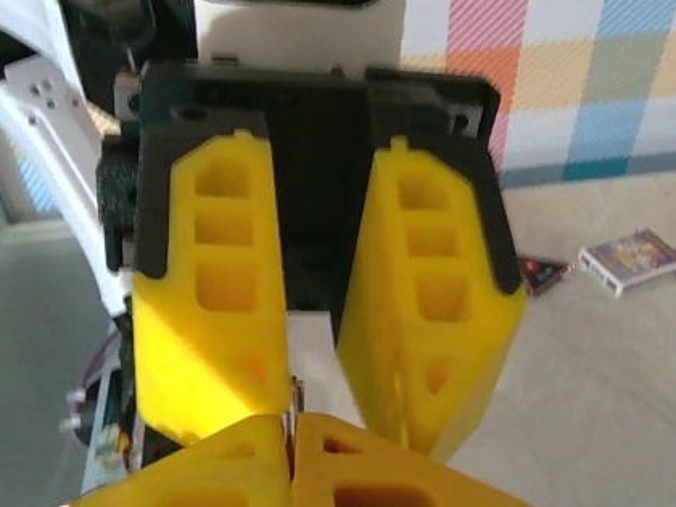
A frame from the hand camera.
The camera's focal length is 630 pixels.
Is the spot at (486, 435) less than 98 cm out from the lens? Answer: yes
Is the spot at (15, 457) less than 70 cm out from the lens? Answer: yes
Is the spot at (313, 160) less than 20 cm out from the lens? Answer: yes
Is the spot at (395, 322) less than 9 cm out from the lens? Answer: no
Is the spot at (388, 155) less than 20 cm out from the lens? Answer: yes
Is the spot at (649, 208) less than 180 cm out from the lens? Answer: yes
